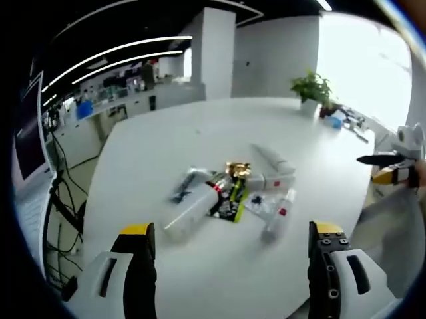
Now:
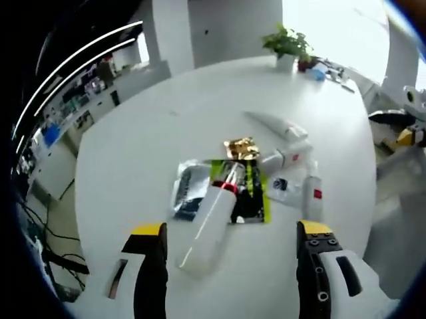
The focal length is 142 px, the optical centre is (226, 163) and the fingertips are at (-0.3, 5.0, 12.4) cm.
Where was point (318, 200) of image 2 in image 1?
[282, 216]
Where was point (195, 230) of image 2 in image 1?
[183, 209]
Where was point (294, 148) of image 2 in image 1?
[277, 176]
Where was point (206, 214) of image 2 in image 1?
[194, 201]
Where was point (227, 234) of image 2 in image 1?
[203, 221]
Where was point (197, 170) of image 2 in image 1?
[200, 175]
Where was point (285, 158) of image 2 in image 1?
[266, 182]
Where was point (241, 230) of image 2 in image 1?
[215, 221]
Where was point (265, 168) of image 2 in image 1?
[248, 185]
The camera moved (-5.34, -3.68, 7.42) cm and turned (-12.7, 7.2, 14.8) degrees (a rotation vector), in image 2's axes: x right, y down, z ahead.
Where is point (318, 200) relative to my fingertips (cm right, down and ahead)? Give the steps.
In image 1: (282, 216)
Lens distortion: too large to triangulate
Estimated depth ≈ 16.8 cm
Right of the camera ≈ 13.3 cm
Down from the camera ≈ 5.3 cm
Offset = (right, down, depth) − fingertips = (13.3, 5.3, 16.8) − (-0.3, 5.0, 12.4) = (13.6, 0.3, 4.4) cm
If I closed now, would that point be between the fingertips? no
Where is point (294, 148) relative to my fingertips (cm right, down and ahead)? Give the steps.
In image 1: (277, 176)
Lens distortion: too large to triangulate
Estimated depth ≈ 23.7 cm
Right of the camera ≈ 12.4 cm
Down from the camera ≈ -2.8 cm
Offset = (right, down, depth) − fingertips = (12.4, -2.8, 23.7) − (-0.3, 5.0, 12.4) = (12.7, -7.8, 11.3) cm
If I closed now, would that point be between the fingertips? no
